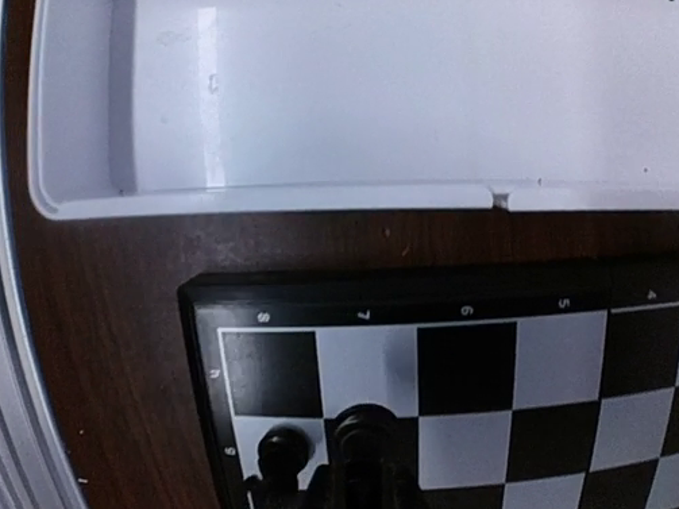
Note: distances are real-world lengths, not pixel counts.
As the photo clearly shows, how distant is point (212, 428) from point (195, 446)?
0.105 feet

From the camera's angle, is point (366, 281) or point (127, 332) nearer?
point (366, 281)

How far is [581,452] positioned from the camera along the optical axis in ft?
0.455

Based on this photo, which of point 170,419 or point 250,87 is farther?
point 170,419

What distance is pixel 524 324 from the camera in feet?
0.438

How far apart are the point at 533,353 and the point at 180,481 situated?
0.157 metres

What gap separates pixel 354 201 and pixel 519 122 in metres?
0.067

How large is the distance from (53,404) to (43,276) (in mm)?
64

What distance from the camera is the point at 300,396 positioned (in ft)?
0.480

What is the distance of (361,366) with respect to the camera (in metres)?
0.142

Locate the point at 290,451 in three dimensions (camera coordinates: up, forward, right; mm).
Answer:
(-65, 142, -16)

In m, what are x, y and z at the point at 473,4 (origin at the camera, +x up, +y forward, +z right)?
(0.081, 0.130, 0.043)

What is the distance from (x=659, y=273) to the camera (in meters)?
0.125

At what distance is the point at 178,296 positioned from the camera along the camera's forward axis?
147 mm

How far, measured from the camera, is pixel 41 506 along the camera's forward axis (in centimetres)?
20.0

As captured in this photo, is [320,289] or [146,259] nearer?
[320,289]

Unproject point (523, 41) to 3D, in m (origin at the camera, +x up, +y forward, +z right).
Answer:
(0.069, 0.130, 0.059)

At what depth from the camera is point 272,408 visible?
14.8cm

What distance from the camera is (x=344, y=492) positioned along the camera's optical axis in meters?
0.080

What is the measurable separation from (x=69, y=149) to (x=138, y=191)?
0.031 m

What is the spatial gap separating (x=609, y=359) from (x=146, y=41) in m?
0.196
